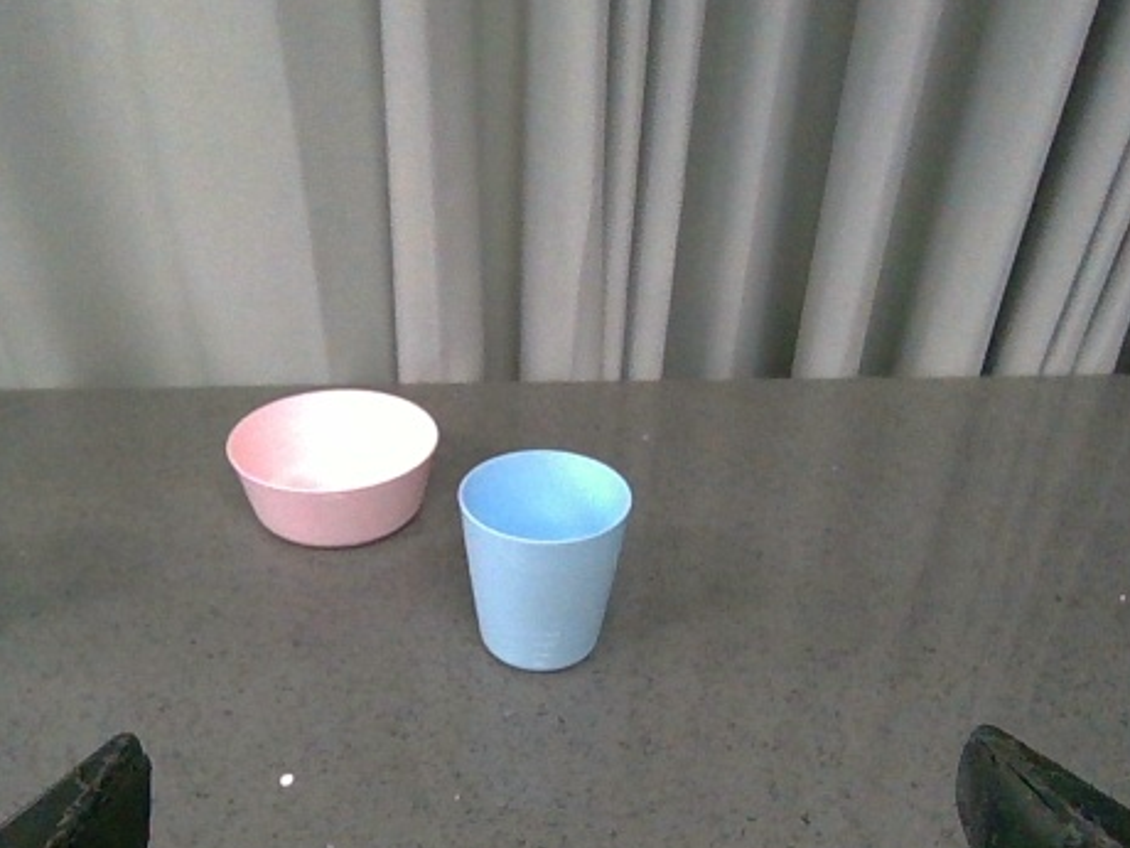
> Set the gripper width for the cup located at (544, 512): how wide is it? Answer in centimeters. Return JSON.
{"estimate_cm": 6.3}
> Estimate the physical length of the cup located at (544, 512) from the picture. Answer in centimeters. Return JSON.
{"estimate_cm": 10.3}
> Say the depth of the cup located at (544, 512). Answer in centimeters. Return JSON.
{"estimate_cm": 47.4}
